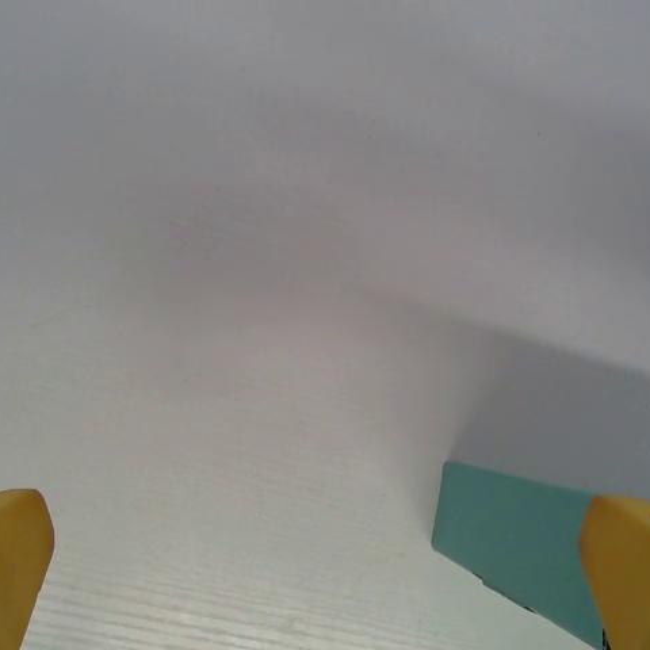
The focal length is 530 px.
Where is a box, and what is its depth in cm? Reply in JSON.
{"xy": [513, 539], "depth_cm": 17.8}
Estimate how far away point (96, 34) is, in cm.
22.0
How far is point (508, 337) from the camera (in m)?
0.259
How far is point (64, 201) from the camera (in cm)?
21.0
